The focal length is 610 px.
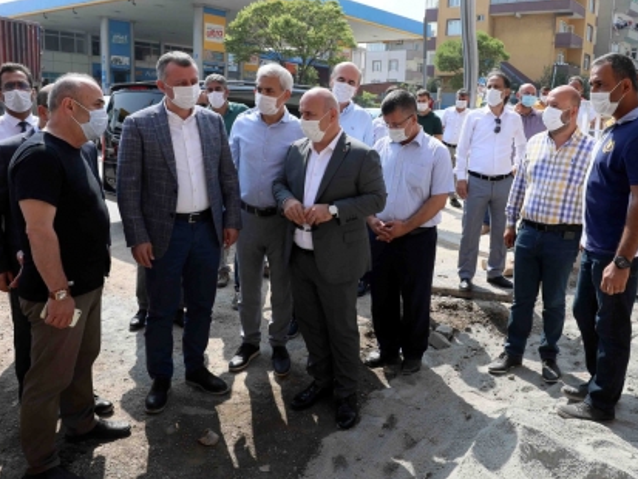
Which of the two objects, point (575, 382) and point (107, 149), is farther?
point (107, 149)

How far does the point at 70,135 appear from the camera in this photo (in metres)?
2.71

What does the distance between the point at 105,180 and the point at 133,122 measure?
14.1ft

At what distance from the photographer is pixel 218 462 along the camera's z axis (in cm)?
310

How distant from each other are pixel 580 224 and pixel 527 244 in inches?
13.7

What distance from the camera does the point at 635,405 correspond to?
3572 mm

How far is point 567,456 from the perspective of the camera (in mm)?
2888

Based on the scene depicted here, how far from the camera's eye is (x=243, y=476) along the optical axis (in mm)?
3009

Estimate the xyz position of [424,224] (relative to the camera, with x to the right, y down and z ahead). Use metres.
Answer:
(0.67, -0.09, 3.90)

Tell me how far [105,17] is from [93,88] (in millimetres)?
36127

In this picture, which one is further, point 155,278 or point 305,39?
point 305,39

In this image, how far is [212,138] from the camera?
11.9ft

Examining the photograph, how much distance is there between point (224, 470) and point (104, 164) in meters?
5.34

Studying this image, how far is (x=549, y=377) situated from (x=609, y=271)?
1.12 metres

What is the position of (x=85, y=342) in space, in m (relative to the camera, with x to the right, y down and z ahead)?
(-1.17, 0.52, 3.12)

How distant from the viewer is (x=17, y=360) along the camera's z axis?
3316 millimetres

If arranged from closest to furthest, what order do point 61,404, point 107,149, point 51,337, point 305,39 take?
point 51,337 < point 61,404 < point 107,149 < point 305,39

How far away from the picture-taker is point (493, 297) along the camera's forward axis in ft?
17.7

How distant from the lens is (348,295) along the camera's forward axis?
347 cm

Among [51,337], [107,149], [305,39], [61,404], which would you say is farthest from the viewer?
[305,39]

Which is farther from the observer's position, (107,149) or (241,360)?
(107,149)

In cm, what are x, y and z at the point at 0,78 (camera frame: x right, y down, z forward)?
(-215, -109, 424)

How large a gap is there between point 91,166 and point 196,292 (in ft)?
3.10
